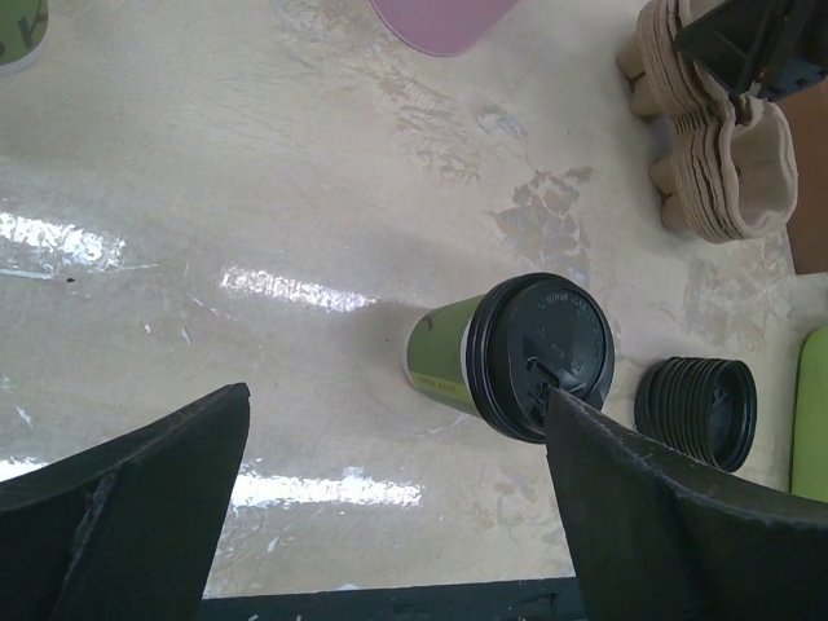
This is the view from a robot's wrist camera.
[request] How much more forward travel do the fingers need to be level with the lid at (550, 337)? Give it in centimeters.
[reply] 7.9 centimeters
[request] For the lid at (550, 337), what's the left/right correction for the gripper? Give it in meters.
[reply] Right: 0.073 meters
